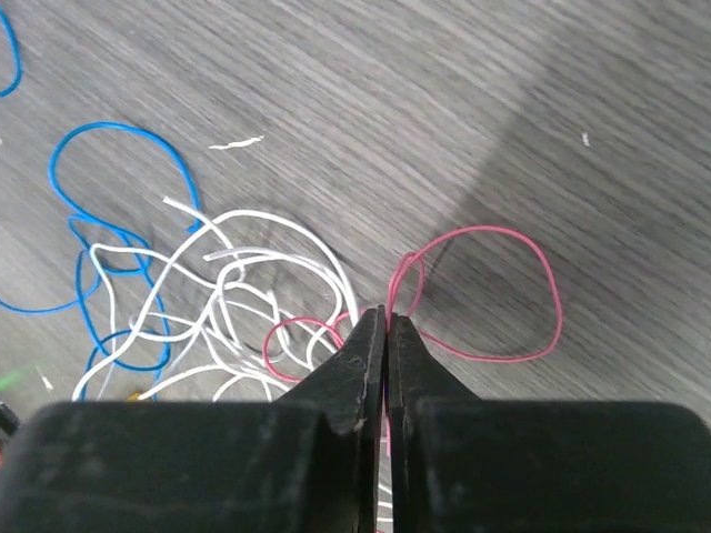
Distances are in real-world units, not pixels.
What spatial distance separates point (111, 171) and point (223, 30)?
0.094 metres

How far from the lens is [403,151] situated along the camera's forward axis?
13.7 cm

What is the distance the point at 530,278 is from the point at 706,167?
5.0 cm

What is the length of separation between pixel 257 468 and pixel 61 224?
0.875ft

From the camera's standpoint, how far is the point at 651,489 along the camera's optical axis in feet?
0.097

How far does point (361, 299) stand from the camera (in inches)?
6.65

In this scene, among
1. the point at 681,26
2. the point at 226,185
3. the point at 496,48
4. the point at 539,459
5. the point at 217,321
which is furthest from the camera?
the point at 217,321

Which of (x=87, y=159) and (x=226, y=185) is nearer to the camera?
(x=226, y=185)

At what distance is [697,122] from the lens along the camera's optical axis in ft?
0.316

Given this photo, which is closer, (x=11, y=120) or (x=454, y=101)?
(x=454, y=101)

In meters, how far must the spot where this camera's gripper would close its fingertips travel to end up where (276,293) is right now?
0.058

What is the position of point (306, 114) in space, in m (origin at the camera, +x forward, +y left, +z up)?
(0.149, 0.015, 0.046)

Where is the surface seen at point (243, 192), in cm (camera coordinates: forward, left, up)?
(17.7, 4.0, 2.7)

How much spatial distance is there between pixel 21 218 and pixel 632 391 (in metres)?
0.304

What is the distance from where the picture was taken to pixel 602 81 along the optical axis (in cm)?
10.3

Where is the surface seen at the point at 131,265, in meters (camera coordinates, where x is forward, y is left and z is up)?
(0.237, 0.106, 0.000)

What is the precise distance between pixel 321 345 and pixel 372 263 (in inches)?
1.86

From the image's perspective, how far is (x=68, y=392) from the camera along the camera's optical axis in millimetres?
352

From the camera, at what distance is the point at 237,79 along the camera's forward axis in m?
0.157

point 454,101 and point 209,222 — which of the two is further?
point 209,222

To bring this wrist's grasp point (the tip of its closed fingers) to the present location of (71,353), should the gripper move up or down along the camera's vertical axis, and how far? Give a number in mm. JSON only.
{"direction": "down", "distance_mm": 38}

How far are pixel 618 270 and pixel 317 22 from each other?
0.346 feet

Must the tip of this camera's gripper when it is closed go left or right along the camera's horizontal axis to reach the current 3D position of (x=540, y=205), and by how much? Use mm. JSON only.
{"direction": "right", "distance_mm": 39}

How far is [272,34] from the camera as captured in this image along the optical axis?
144 mm

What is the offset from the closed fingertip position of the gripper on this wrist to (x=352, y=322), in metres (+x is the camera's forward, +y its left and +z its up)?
(0.024, 0.010, -0.003)

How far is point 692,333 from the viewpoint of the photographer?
0.114 m

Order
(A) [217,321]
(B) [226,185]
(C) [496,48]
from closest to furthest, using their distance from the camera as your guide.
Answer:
(C) [496,48] < (B) [226,185] < (A) [217,321]
